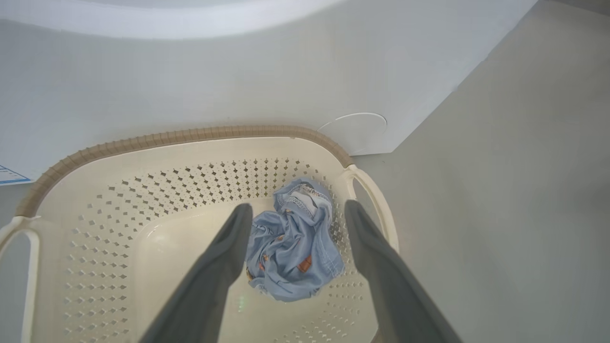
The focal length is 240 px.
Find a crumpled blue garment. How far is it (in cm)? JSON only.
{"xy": [292, 247], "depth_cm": 24.1}
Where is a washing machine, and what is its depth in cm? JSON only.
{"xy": [191, 81], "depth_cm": 18.9}
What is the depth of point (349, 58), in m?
0.201
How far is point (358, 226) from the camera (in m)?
0.085
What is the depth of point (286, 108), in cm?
24.6
